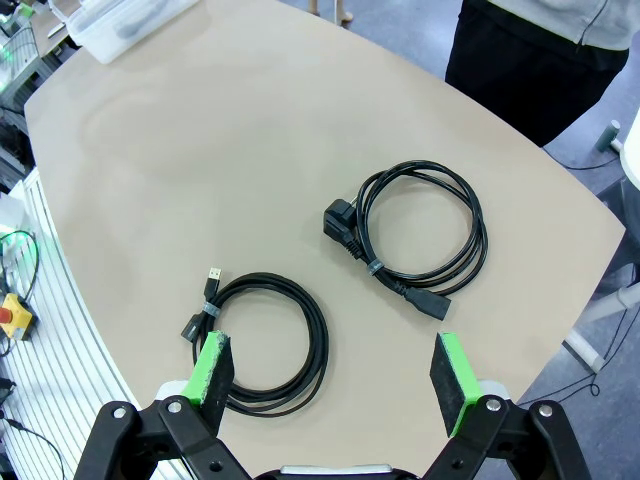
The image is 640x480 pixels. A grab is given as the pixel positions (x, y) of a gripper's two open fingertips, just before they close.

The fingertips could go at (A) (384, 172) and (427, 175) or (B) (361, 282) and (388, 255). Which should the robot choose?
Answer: B

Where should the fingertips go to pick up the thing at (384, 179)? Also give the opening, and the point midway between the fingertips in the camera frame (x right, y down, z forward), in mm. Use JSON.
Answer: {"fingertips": [[457, 234], [494, 244]], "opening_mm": 45, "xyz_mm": [175, -9, 384]}

